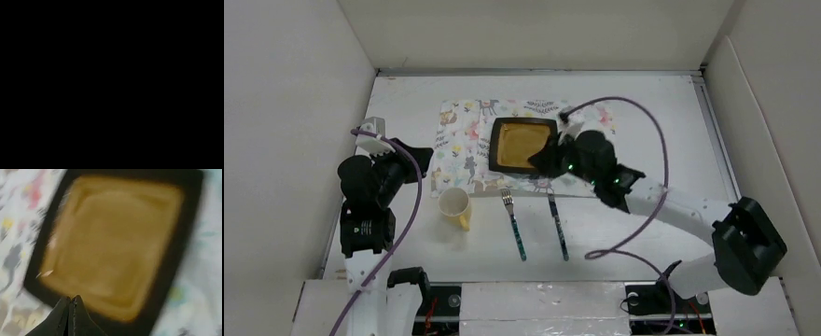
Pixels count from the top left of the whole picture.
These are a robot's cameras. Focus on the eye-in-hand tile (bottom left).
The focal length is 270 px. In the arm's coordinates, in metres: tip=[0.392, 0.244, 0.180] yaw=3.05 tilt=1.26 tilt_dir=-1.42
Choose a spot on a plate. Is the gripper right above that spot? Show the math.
Plate: at (117, 245)
Going straight down, the gripper lands at: (166, 323)
Error right in the picture ≈ -0.047 m
Error up in the picture ≈ 0.091 m
Picture right, in the arm's axes = (cos(yaw), sin(yaw)) = (cos(3.05), sin(3.05)) = (-0.996, 0.091)
Picture up, in the arm's axes = (-sin(yaw), cos(yaw)) = (-0.091, -0.996)
Move = error right · picture right + error up · picture up = -0.047 · (-0.996, 0.091) + 0.091 · (-0.091, -0.996) = (0.039, -0.095) m
Goal = tip + move = (0.392, 0.244) + (0.039, -0.095) = (0.431, 0.149) m
Length of the move = √(0.039² + (-0.095)²) = 0.103 m
Lined up (within 0.02 m)? 0.103 ≥ 0.02, so no
